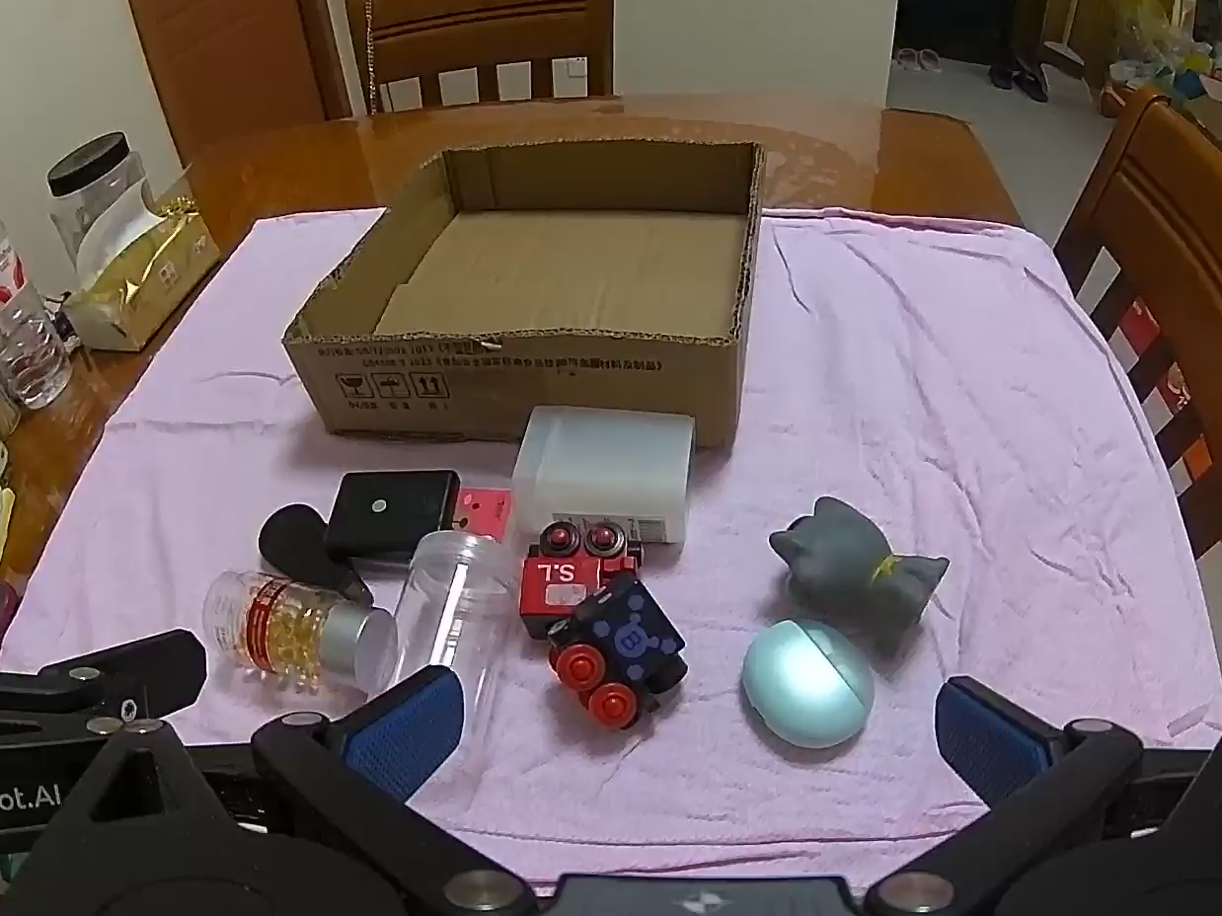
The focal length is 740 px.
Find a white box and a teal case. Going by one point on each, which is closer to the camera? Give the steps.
White box: at (606, 468), depth ≈ 34.3 cm
Teal case: at (806, 685), depth ≈ 29.6 cm
Comparison: 29.6 < 34.3
Closer: teal case
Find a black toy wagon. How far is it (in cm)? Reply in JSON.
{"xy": [619, 655], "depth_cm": 28.8}
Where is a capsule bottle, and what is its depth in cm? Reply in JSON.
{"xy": [293, 628], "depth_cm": 28.7}
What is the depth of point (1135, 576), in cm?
34.5
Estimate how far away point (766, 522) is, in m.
0.372
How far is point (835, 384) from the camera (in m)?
0.432
